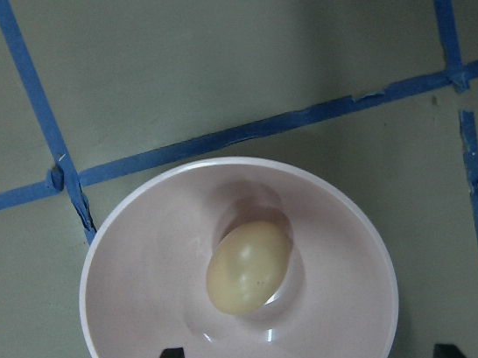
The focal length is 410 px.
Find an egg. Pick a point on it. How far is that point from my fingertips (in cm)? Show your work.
Where the fingertips would meet: at (306, 357), depth ≈ 16.0 cm
Egg: at (248, 266), depth ≈ 21.6 cm
Forward = object depth − fingertip depth = 21.6 − 16.0 = 5.6 cm
Right of the fingertips ≈ -2.6 cm
Down from the fingertips ≈ -2.8 cm
Distance = √(forward² + right² + down²) = √(5.6² + (-2.6)² + (-2.8)²) = 6.8 cm
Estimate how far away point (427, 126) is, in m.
0.240
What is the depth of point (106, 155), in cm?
24.1
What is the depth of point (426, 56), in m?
0.232
